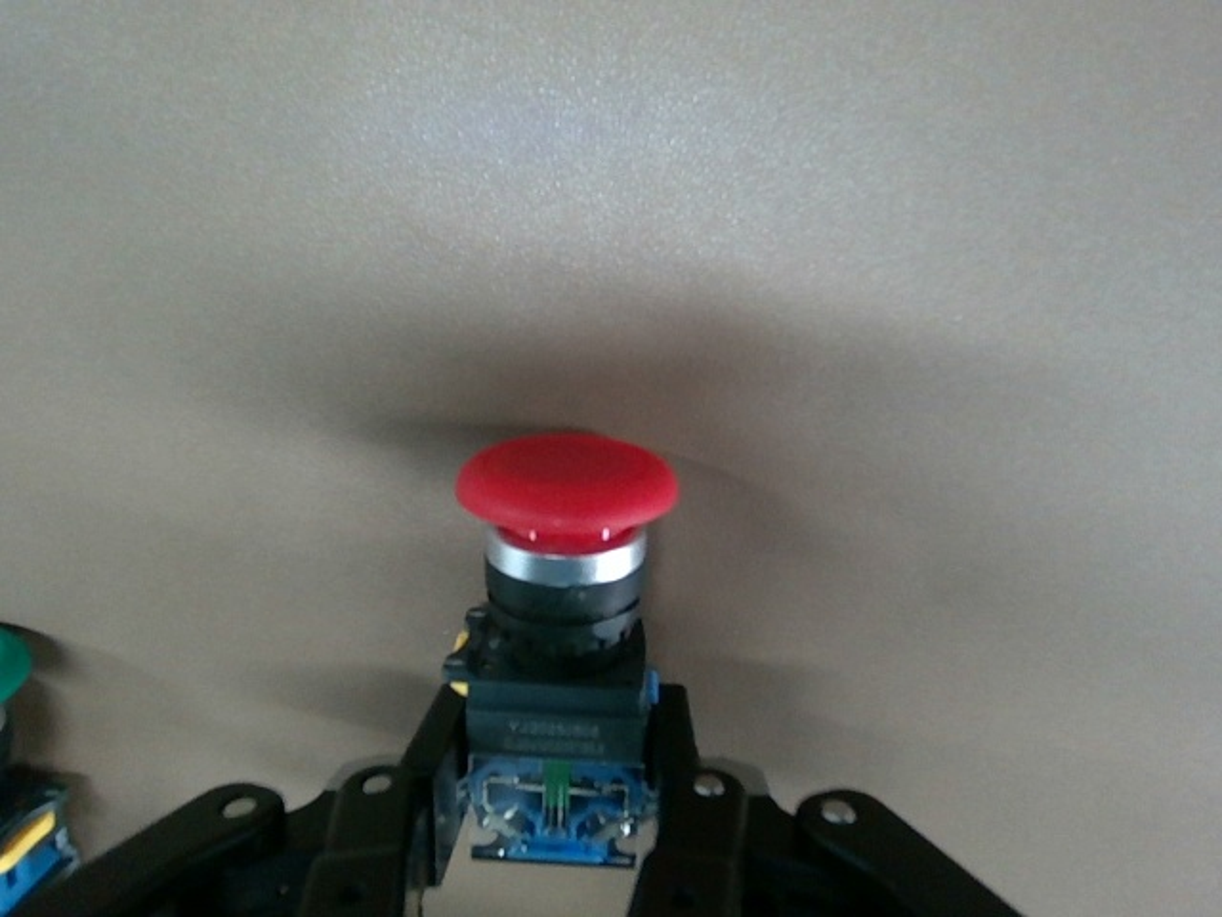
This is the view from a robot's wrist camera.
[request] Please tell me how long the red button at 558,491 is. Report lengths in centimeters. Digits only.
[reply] 3.8
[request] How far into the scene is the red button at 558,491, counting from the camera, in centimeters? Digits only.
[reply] 12.4
